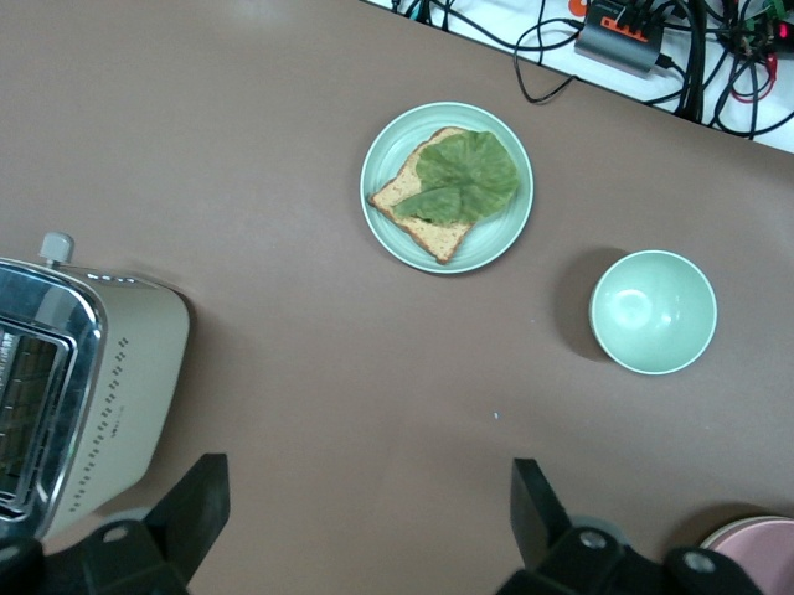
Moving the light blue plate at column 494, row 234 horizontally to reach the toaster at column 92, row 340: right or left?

left

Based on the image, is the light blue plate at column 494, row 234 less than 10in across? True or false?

True

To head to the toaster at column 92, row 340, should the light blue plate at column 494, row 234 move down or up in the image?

down

